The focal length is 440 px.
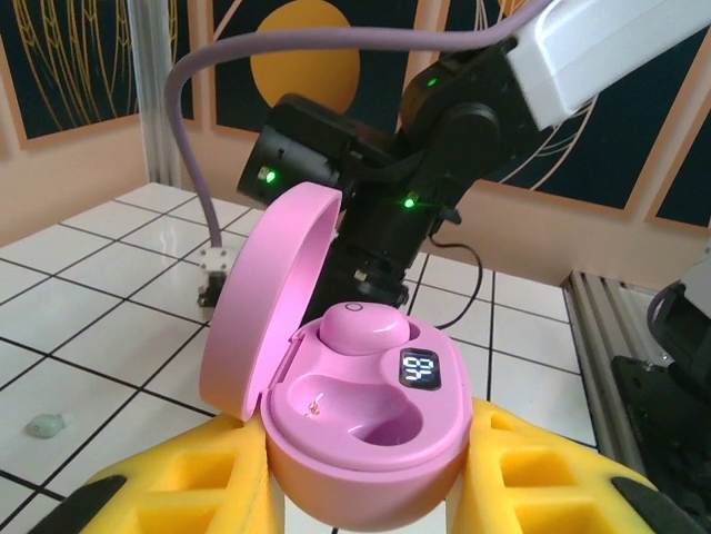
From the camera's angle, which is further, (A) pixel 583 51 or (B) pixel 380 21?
(B) pixel 380 21

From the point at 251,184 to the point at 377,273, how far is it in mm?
94

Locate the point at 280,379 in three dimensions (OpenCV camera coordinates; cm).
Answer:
(-1.4, 2.1, 8.5)

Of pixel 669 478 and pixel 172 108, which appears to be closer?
pixel 172 108

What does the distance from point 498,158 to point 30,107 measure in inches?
23.39

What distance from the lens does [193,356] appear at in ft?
1.397

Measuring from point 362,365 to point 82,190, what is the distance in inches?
28.06

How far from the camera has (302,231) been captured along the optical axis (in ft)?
0.241

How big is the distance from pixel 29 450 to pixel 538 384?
1.487 feet

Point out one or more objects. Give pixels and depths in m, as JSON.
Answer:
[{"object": "pink charging case", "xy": [367, 428], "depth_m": 0.080}, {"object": "mint earbud", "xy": [47, 424], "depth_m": 0.330}]

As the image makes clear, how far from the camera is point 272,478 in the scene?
0.244 feet

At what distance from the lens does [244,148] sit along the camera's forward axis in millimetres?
754

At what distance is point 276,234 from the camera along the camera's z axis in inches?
2.85

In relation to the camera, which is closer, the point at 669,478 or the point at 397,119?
the point at 669,478

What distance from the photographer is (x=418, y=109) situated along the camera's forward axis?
0.233 m

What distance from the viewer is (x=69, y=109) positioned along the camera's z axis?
60.3cm

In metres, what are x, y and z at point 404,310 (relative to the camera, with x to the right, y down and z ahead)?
(0.063, 0.050, 0.535)

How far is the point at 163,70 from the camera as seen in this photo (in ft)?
2.338
